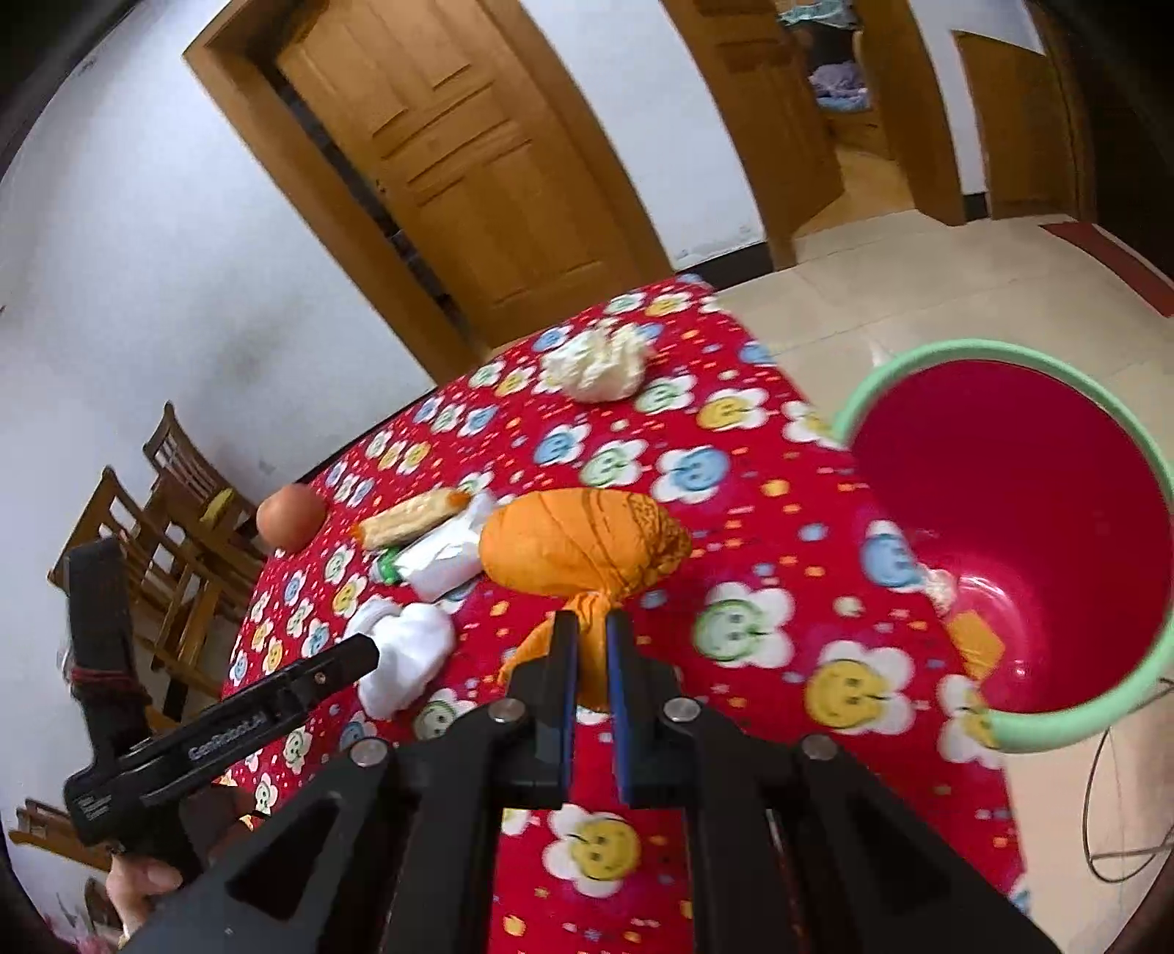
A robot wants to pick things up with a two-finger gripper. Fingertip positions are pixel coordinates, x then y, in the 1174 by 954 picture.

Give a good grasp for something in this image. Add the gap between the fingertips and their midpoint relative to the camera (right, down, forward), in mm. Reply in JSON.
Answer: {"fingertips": [[547, 407], [663, 340]], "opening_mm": 88, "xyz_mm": [11, -88, 281]}

